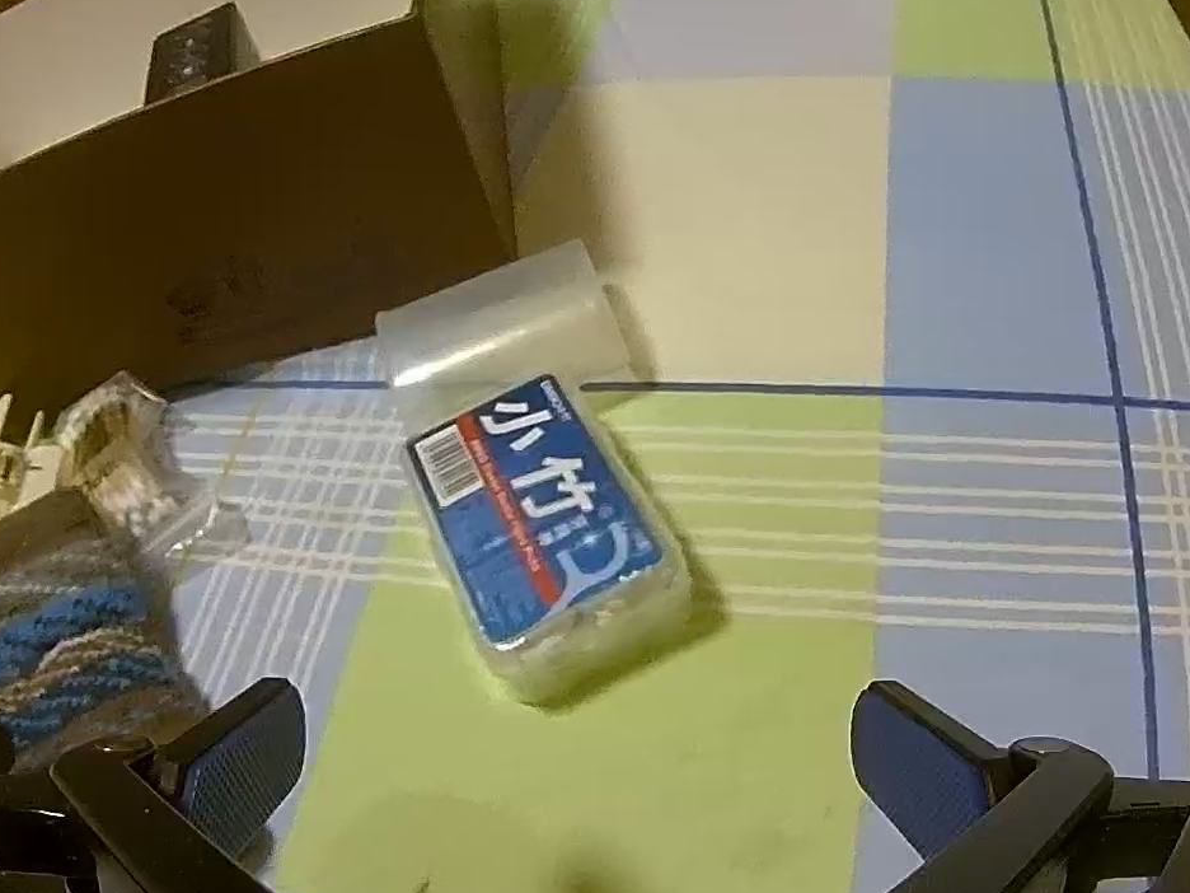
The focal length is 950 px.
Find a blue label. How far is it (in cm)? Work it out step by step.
Position in the image: (542, 528)
Edge pixels: (447, 547), (609, 465)
Span in the image = √((609 - 447)² + (547 - 465)²) = 182 px
True span ≈ 4.8 cm
Distance from the camera = focal length · true span / span in the image = 950 · 4.8 / 182 = 25.1 cm
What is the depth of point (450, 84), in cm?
27.6
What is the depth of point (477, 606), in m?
0.238
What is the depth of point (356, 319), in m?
0.339
